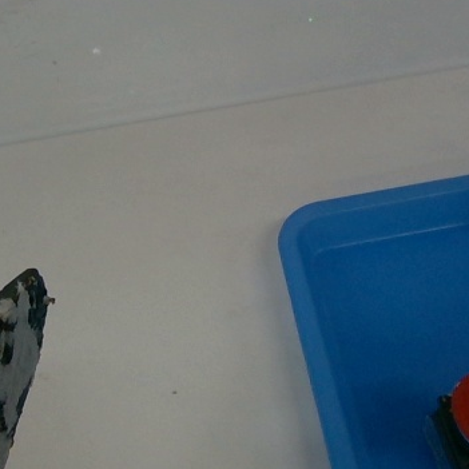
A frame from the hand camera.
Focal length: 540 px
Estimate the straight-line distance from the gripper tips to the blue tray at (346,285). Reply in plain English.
12 in.
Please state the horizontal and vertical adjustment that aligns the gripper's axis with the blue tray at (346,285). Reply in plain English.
Shift 3 in right and 8 in down.
